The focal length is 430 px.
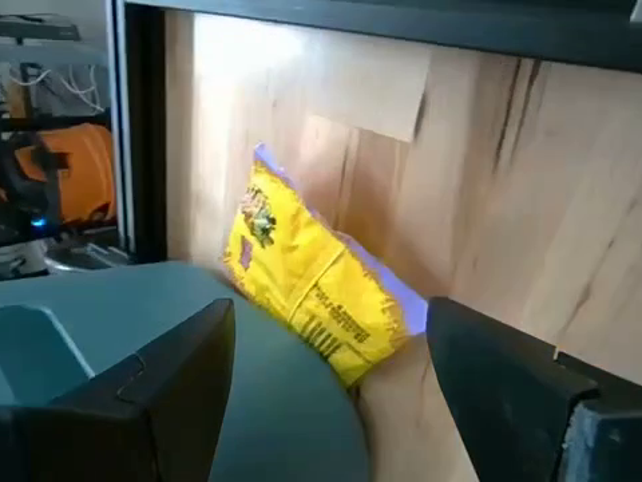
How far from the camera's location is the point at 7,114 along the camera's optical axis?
2.085 meters

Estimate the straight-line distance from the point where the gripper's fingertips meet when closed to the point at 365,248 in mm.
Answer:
41

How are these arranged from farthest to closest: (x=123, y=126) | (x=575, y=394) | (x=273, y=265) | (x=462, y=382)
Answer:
(x=123, y=126), (x=273, y=265), (x=462, y=382), (x=575, y=394)

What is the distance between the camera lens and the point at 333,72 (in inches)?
5.48

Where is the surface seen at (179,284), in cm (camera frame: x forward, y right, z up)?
(18.9, -6.3, -1.9)

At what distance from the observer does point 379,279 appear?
14.0 cm

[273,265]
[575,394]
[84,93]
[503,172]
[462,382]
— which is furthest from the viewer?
[84,93]

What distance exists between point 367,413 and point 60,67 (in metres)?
2.702

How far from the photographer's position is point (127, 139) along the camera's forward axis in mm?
217

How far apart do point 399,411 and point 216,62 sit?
6.09 inches

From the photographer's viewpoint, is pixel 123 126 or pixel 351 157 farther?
pixel 123 126

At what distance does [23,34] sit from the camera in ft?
6.330

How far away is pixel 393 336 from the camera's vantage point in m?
0.140

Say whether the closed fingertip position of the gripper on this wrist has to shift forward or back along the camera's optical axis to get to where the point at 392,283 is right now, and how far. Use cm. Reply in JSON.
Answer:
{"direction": "forward", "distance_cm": 2.9}

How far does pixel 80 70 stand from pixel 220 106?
8.573 ft

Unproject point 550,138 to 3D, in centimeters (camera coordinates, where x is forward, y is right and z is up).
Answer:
(10.1, 5.2, 2.3)

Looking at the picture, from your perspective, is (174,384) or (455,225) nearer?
(174,384)

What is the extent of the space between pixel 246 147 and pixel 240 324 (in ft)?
0.235

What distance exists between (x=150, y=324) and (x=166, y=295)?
0.078 feet

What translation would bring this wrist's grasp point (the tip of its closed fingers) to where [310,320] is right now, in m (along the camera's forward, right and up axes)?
(0.052, -0.008, -0.011)

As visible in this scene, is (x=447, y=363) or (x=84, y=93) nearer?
(x=447, y=363)

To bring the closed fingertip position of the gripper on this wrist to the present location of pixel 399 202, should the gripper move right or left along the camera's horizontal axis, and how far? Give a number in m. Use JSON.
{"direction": "right", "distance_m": 0.020}

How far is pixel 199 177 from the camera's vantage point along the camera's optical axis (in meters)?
0.209

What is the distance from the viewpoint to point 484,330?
0.283 feet

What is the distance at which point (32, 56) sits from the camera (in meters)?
1.886

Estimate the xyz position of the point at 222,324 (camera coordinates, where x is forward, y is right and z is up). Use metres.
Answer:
(0.089, -0.020, -0.017)

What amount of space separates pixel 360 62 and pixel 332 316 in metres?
0.084
